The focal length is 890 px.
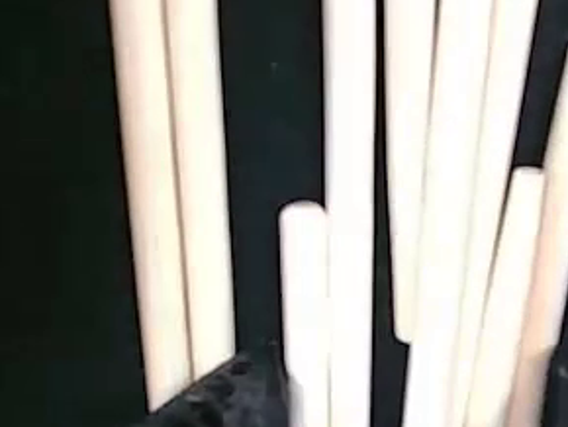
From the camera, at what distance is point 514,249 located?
11.3 cm

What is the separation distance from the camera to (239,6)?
4.13 inches

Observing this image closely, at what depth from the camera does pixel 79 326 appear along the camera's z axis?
0.119m

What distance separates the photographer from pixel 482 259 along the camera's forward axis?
114mm

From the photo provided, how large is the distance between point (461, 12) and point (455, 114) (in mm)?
12

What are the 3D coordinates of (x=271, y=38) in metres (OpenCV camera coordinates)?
(-0.001, -0.021, 0.106)

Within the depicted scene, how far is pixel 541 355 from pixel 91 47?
0.070 m

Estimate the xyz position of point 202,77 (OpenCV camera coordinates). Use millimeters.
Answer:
(-10, -16, 107)

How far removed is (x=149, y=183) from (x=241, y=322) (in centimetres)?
2.3

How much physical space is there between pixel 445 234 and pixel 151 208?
1.46 inches

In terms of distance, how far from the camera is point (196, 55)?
106 mm

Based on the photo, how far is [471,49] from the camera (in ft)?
0.341

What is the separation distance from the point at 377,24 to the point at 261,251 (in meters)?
0.032

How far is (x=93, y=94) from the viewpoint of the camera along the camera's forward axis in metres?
0.109

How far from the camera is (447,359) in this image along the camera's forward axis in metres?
0.118

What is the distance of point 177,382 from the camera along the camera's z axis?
0.121 meters

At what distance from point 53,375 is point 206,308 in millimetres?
23

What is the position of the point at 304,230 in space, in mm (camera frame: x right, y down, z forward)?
(3, 2, 114)
